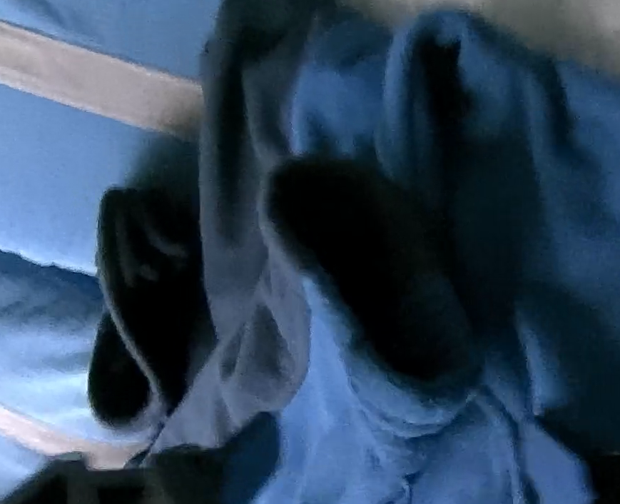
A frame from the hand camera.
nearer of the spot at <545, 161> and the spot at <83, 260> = the spot at <545, 161>
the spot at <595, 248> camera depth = 139 millimetres
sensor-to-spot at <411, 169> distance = 189 millimetres
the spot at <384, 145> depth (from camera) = 199 millimetres
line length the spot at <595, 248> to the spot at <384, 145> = 90 millimetres
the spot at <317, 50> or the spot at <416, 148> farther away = the spot at <317, 50>
